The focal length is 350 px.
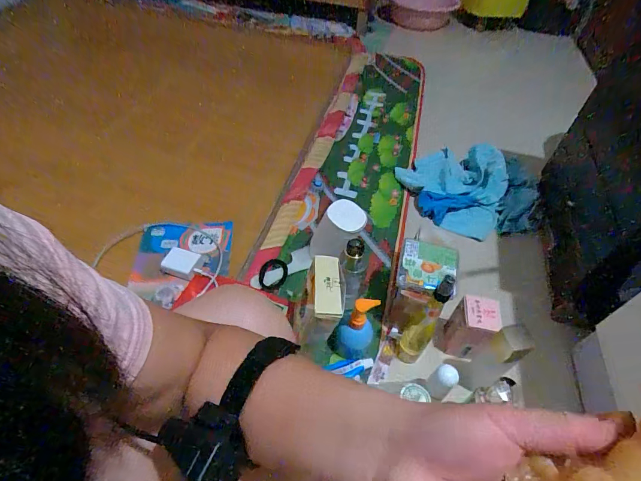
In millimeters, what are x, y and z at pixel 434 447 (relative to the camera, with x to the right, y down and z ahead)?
(62, 111, 191)

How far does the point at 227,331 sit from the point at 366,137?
90.4 cm

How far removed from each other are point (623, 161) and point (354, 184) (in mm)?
574

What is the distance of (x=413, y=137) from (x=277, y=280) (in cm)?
61.9

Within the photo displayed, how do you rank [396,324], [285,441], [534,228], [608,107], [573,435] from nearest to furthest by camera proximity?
[573,435] < [285,441] < [396,324] < [608,107] < [534,228]

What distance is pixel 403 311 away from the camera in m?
0.627

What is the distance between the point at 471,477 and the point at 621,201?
77.8 cm

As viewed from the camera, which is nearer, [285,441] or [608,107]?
[285,441]

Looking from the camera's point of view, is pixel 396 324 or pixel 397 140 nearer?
pixel 396 324

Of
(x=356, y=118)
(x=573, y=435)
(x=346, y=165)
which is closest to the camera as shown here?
(x=573, y=435)

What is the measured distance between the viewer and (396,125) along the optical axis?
3.635 ft

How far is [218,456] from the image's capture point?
0.279 metres

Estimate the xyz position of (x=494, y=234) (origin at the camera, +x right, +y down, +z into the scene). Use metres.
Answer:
(0.411, -0.015, 0.838)

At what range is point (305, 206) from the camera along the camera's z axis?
0.852 meters

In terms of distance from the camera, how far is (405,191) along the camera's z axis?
0.927 m

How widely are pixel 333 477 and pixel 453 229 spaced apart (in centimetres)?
73.1

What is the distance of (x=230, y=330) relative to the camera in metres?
0.327

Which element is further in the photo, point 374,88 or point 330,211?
point 374,88

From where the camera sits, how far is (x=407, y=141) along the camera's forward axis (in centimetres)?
104.8

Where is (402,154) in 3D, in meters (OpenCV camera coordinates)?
(0.233, -0.243, 1.004)

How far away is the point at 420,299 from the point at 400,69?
94.6 centimetres

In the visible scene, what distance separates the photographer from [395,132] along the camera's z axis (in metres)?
1.097

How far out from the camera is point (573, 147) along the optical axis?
2.689 ft
